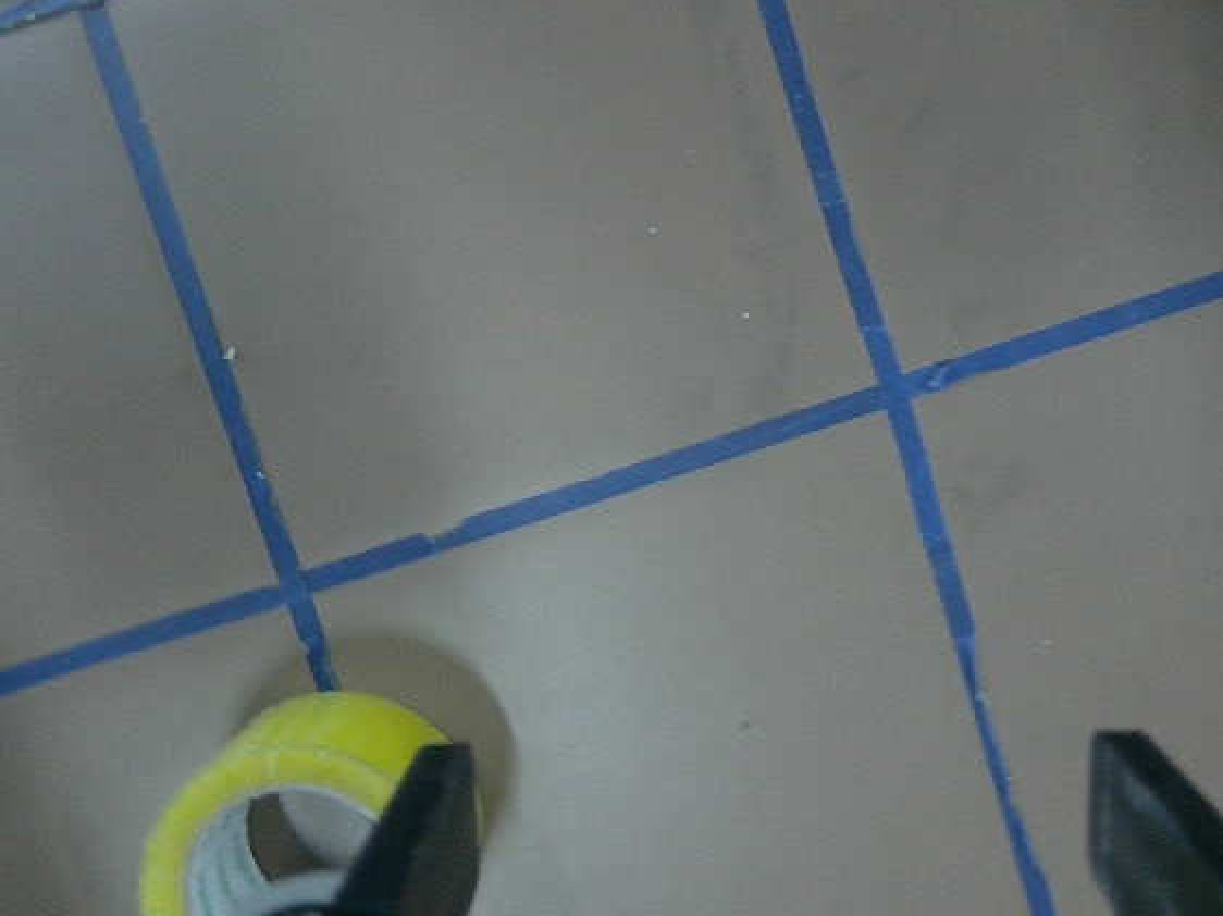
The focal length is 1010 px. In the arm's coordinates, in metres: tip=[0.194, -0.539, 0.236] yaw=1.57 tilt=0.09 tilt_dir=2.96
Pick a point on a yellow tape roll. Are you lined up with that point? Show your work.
Yellow tape roll: pixel (344, 747)
Spot straight below the gripper: (724, 530)
Error right in the image ≈ -0.137 m
Error up in the image ≈ -0.068 m
Image right, in the arm's axes = (cos(yaw), sin(yaw)) = (cos(1.57), sin(1.57)) = (0.001, 1.000)
Image up, in the arm's axes = (-sin(yaw), cos(yaw)) = (-1.000, 0.001)
Move = error right * image right + error up * image up = -0.137 * (0.001, 1.000) + (-0.068) * (-1.000, 0.001) = (0.068, -0.137) m
New position = tip + move = (0.194, -0.539) + (0.068, -0.137) = (0.262, -0.676) m
Distance to move = sqrt(0.068^2 + (-0.137)^2) = 0.153 m
Lined up (within 0.02 m)? 0.153 >= 0.02, so no
